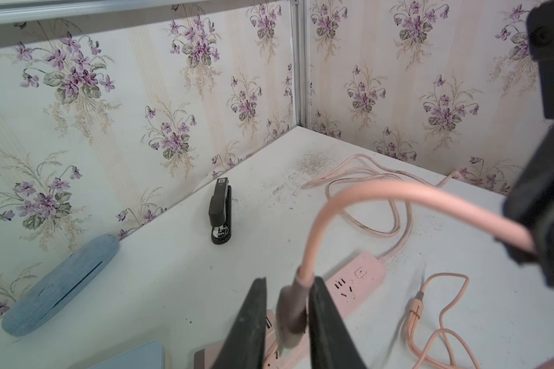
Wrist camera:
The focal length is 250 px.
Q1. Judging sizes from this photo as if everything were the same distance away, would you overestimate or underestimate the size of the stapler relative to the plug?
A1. underestimate

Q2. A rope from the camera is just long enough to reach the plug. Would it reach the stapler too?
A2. no

